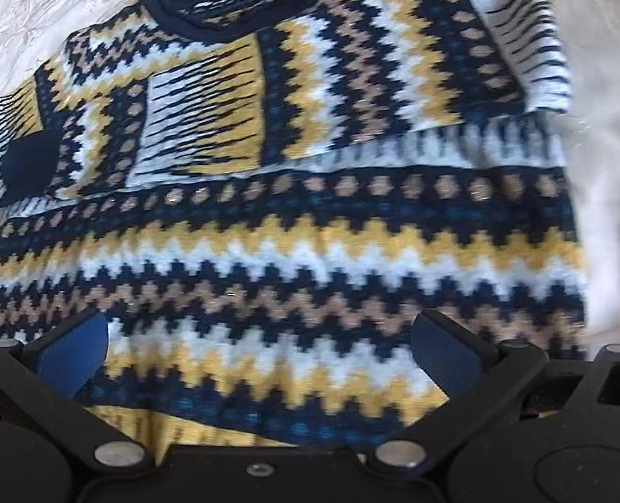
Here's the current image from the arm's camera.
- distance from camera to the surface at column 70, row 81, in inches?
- 14.5 inches
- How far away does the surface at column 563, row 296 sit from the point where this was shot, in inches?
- 7.3 inches
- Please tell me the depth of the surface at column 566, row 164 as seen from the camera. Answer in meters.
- 0.211 meters
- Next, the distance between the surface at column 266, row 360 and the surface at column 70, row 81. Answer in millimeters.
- 321 millimeters
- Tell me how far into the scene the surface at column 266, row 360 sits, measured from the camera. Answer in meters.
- 0.210 meters
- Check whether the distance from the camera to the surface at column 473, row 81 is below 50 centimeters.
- Yep
